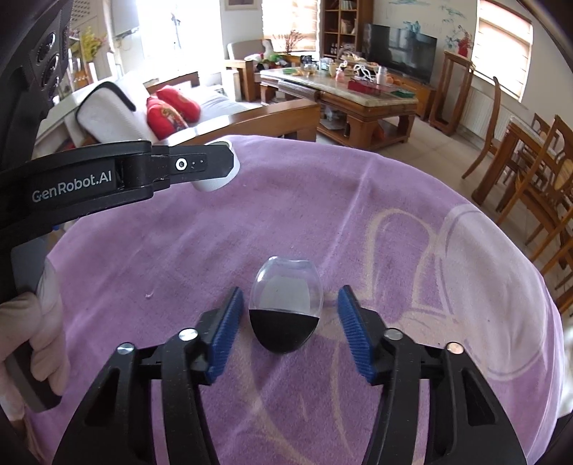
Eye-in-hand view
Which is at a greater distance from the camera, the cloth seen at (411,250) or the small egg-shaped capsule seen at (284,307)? The cloth
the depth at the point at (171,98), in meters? 1.05 m
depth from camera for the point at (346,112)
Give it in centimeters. 132 cm
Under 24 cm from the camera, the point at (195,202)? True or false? True
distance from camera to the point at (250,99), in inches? 90 in
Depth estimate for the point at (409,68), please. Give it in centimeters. 203 cm
